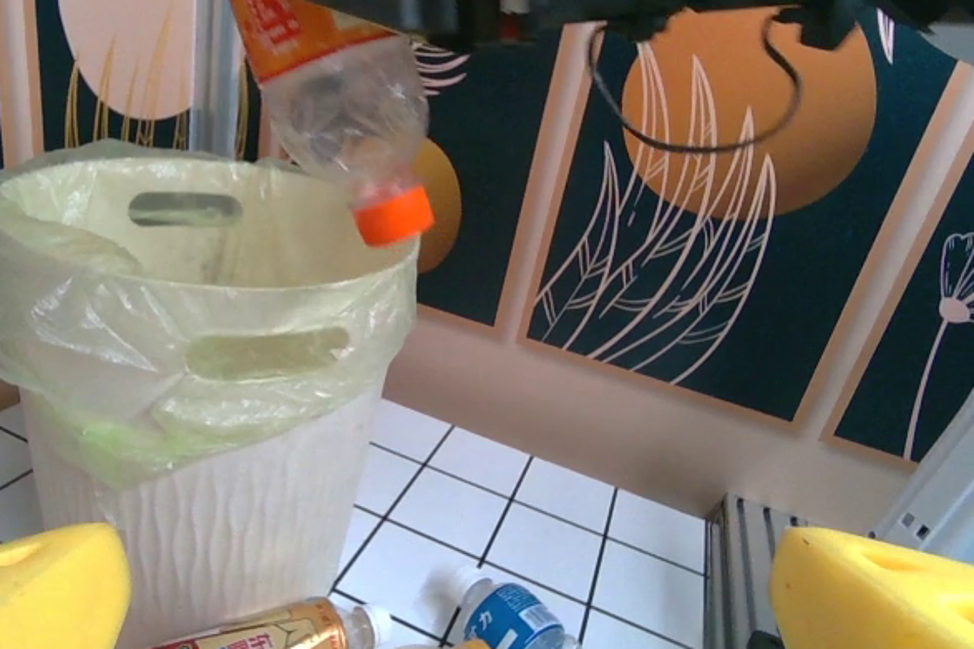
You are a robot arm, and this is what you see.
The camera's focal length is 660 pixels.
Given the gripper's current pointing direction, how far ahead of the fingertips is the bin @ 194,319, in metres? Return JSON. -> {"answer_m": 0.217}
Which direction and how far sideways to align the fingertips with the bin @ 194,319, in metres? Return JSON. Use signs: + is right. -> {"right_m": -0.122}
